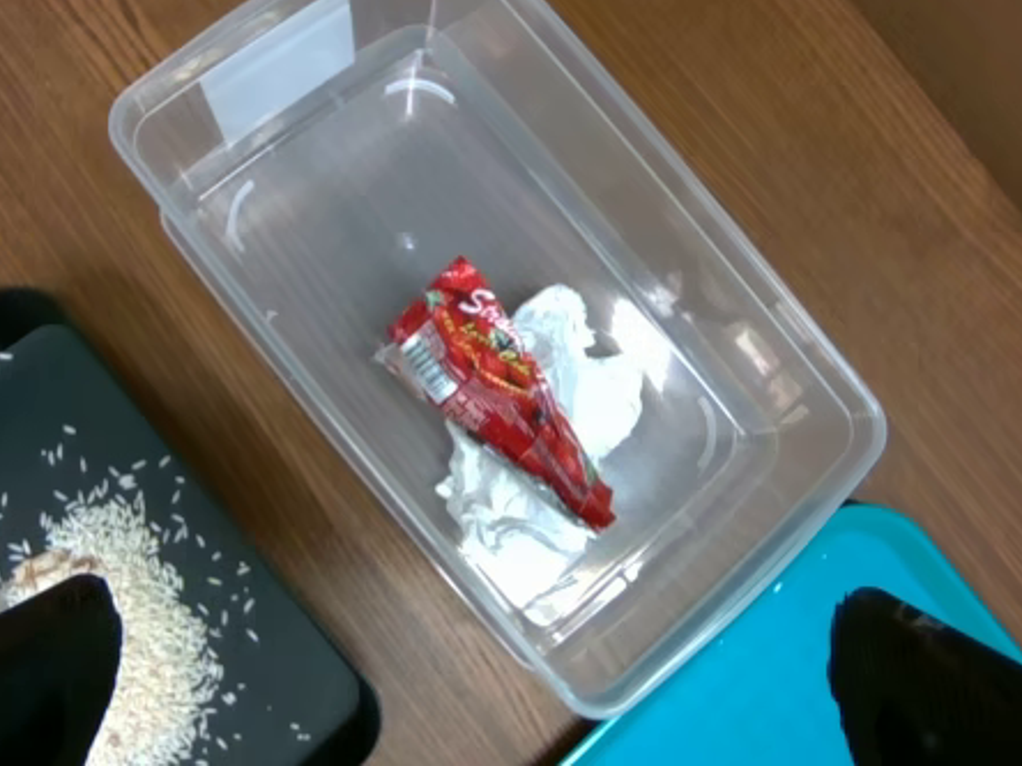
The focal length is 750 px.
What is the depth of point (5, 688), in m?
0.073
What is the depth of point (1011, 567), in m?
0.438
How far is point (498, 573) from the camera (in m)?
0.382
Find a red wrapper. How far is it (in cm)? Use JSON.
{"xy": [463, 362], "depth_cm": 33.7}
